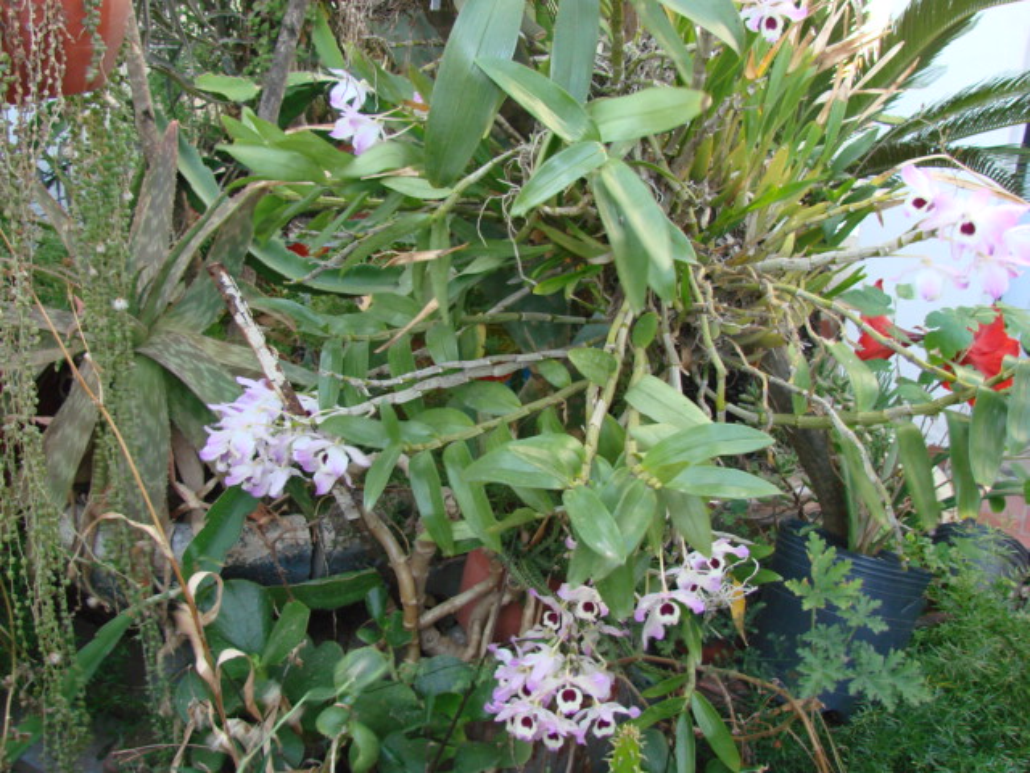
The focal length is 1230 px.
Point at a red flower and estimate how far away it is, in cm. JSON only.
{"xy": [882, 329], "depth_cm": 180.5}
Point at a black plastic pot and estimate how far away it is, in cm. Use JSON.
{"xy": [799, 620], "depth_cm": 180.8}
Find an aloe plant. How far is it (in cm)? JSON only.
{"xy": [156, 332], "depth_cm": 192.9}
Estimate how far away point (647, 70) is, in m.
1.603
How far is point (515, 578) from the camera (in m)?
1.684
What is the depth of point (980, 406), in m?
1.454
